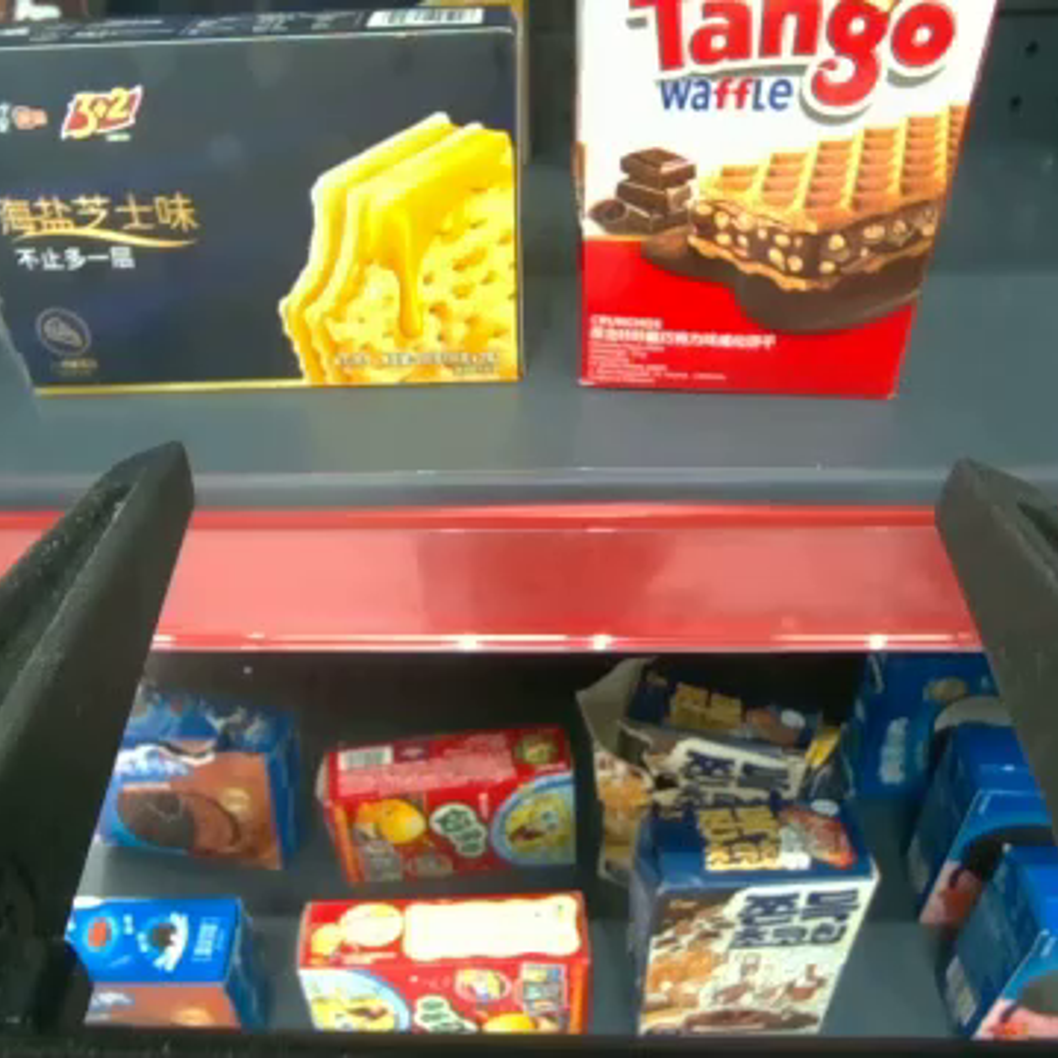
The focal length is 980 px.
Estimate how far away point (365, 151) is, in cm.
26.8
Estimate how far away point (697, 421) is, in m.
0.297
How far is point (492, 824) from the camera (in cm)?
59.9
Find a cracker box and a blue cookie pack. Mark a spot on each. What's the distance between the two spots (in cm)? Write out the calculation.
Cracker box: pixel (471, 965), depth ≈ 50.7 cm
Blue cookie pack: pixel (166, 950), depth ≈ 50.8 cm
Offset in the image plane ≈ 15.9 cm
Depth offset = 50.8 − 50.7 = 0.1 cm
Straight-line distance = √(offset in the image plane² + depth offset²) = √(15.9² + 0.1²) = 15.9 cm
